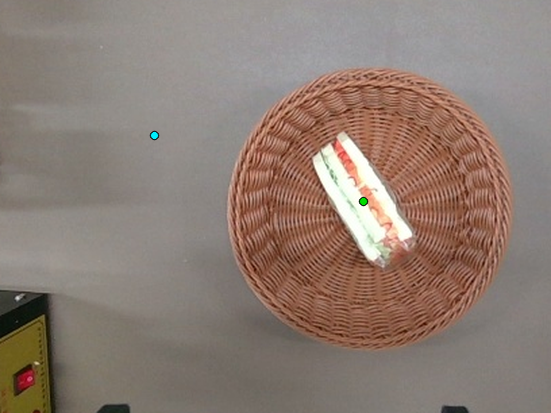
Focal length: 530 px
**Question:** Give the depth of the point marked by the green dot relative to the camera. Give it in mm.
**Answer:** 493

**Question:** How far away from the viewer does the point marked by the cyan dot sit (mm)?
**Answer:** 619

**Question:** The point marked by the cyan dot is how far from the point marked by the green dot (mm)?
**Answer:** 264

